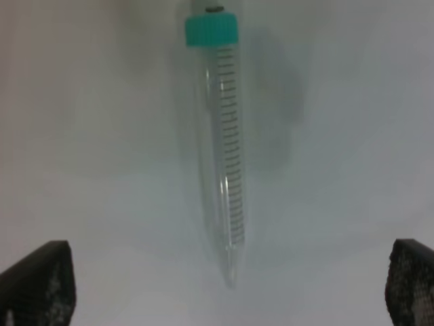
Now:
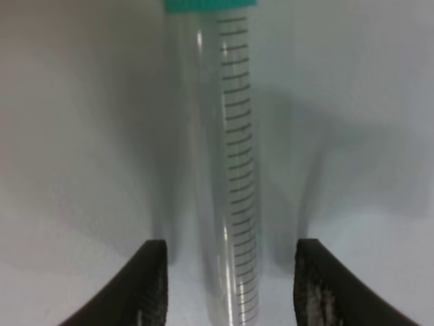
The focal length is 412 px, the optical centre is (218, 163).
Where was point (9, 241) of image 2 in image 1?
[78, 191]
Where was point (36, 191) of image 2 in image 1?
[99, 156]
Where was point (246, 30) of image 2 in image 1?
[232, 56]
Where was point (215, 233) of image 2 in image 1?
[215, 185]
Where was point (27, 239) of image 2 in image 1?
[90, 189]
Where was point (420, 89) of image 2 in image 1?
[339, 88]
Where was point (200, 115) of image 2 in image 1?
[204, 106]
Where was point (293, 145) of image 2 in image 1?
[264, 124]
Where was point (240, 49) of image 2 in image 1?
[229, 66]
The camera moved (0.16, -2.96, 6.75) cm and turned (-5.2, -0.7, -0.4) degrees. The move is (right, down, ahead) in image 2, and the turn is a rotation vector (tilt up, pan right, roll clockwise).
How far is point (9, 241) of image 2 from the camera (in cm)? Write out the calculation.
Match in image 1: (78, 191)
Lens distortion: small
With the camera's turn undone = (78, 191) rotated by (5.2, 0.7, 0.4) degrees = (84, 153)
Shift in y = 153 - 241 = -88 px
Pixels from centre = 153 - 163 = -10 px
Depth = (focal length · move down - pixels from centre · move ahead) / shift = (412 · (-2.96) - (-10) · 6.75) / (-88) = (-1219.52 - (-67.5)) / (-88) = -1152.02 / (-88) = 13.1 cm
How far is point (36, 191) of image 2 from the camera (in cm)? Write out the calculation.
Match in image 1: (99, 156)
Lens distortion: small
With the camera's turn undone = (99, 156) rotated by (5.2, 0.7, 0.4) degrees = (104, 118)
Shift in y = 118 - 191 = -73 px
Pixels from centre = 118 - 163 = -45 px
Depth = (focal length · move down - pixels from centre · move ahead) / shift = (412 · (-2.96) - (-45) · 6.75) / (-73) = (-1219.52 - (-303.75)) / (-73) = -915.77 / (-73) = 12.5 cm
